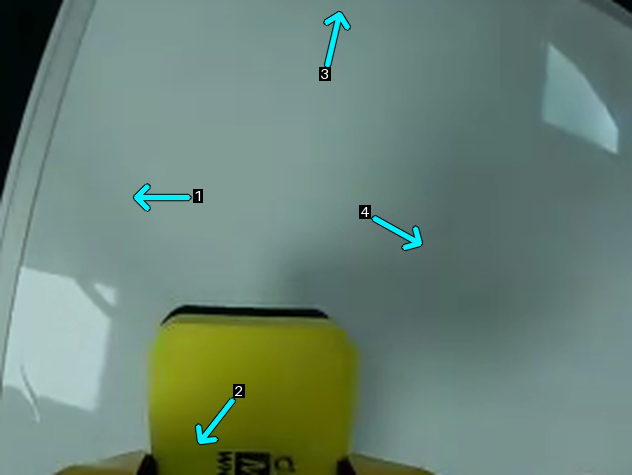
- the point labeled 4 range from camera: 9in
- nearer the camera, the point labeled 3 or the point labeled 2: the point labeled 2
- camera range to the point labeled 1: 8in
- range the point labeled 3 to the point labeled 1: 5in
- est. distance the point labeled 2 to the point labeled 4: 6in
